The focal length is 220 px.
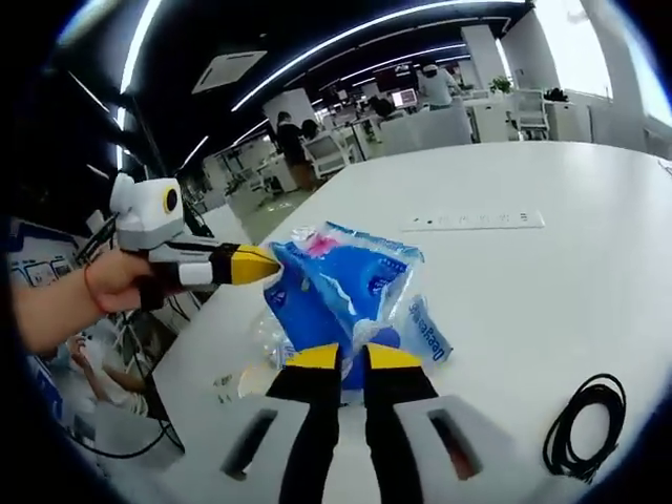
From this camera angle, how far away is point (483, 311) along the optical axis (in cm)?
23.0

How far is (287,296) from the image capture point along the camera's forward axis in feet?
0.618

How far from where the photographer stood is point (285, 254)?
0.197m

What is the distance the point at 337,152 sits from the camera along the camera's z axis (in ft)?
8.394

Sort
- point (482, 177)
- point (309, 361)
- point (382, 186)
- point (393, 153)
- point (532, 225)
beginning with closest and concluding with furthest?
point (309, 361) < point (532, 225) < point (482, 177) < point (382, 186) < point (393, 153)

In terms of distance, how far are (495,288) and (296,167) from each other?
141.80 inches

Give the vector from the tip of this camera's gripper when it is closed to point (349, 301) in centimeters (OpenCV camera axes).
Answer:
(-1.0, -1.9, 1.1)

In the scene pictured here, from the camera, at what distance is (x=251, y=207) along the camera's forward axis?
439.8 cm

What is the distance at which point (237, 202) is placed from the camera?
14.514 ft

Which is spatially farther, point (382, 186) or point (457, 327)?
point (382, 186)

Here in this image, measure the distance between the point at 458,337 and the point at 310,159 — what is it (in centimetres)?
281.8

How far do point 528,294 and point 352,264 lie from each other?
24.4 cm

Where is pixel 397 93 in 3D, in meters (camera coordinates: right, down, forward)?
(0.734, -2.203, 2.622)

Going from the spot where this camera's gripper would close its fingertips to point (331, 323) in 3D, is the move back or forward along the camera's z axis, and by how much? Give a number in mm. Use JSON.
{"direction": "forward", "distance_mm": 21}

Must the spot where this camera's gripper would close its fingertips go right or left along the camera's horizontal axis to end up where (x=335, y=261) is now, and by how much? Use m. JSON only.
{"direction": "left", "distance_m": 0.020}

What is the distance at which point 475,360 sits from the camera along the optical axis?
187 mm

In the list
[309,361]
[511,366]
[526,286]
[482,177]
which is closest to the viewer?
[309,361]

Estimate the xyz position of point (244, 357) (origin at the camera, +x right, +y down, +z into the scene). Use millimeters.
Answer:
(-173, 190, 309)

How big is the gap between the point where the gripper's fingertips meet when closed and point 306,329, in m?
0.058

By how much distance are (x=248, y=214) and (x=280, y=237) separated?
13.295 feet

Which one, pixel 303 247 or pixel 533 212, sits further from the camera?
pixel 533 212

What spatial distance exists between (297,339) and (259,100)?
236.79 inches

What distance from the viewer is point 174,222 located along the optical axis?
178mm

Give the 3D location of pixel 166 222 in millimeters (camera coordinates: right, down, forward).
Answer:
(-176, -22, 162)

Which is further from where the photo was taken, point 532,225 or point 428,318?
point 532,225

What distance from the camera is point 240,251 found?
7.83 inches

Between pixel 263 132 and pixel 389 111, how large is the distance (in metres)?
4.000
